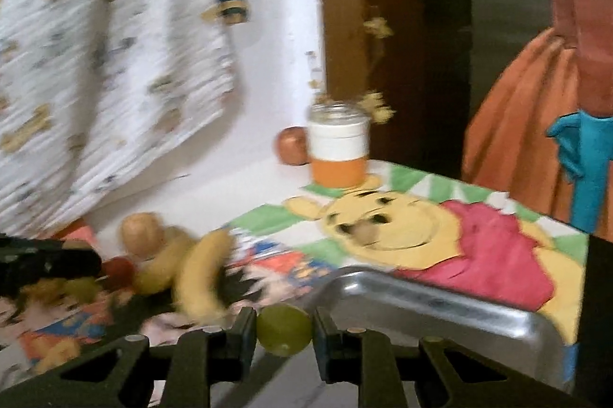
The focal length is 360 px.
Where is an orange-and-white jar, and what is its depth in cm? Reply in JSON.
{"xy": [336, 128], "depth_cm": 42.5}
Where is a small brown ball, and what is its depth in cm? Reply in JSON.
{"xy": [292, 140], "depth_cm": 53.2}
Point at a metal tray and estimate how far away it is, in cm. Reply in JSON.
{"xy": [370, 298], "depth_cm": 28.1}
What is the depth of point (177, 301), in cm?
28.2
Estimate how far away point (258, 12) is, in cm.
47.5
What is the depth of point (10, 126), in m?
0.275
